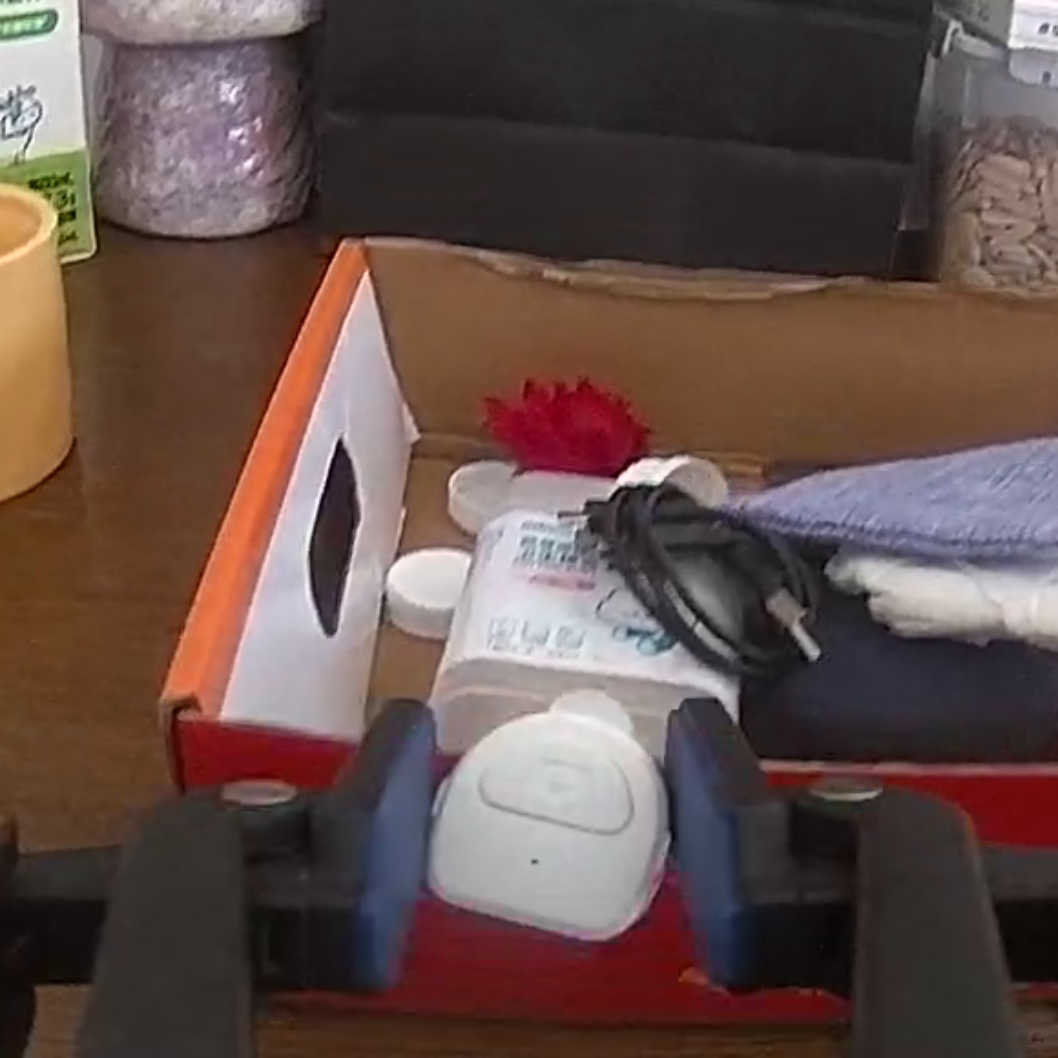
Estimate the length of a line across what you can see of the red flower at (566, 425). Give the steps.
True size ≈ 4.7 cm
Endpoints: (485, 418), (648, 433)
Size in the image = √((648 − 485)² + (433 − 418)²) = 164 px
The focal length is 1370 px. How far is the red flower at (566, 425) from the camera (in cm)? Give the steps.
Depth = focal length × true size ÷ size in the image = 1370 × 4.7 ÷ 164 = 39.3 cm
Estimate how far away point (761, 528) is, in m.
0.298
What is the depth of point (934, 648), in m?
0.276
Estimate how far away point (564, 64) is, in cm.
56.5
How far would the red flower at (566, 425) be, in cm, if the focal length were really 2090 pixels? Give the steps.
Depth = focal length × true size ÷ size in the image = 2090 × 4.7 ÷ 164 = 59.9 cm
